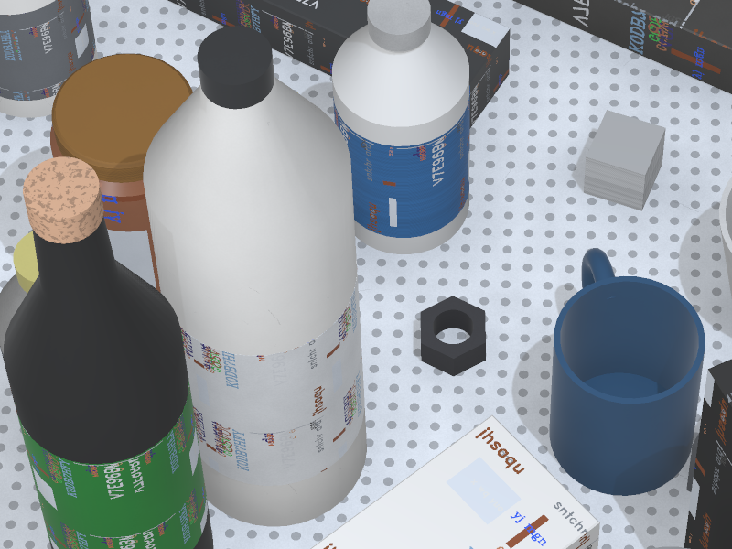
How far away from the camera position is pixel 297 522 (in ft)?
4.544

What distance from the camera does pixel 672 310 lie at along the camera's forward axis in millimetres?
1360

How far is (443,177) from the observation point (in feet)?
4.675

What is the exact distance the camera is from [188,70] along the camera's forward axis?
1.540m

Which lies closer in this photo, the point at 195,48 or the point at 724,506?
the point at 724,506

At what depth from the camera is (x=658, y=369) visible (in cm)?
140.8

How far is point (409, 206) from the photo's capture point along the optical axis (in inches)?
56.48

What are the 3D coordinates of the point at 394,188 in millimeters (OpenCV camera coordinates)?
(14, -43, 1422)

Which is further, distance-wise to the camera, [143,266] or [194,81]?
[194,81]

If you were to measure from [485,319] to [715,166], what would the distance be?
0.153 m

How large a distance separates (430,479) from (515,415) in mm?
111

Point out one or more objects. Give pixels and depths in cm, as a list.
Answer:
- bottle (102,383): 119.5 cm
- cube (624,160): 146.0 cm

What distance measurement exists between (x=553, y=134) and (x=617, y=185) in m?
0.057

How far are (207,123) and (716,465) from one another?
27.3 centimetres

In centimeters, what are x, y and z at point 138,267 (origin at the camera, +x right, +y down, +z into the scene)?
(-10.9, -0.3, 138.5)

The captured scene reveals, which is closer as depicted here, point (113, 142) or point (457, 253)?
point (113, 142)

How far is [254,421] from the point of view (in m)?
1.303

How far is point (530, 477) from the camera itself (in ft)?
4.317
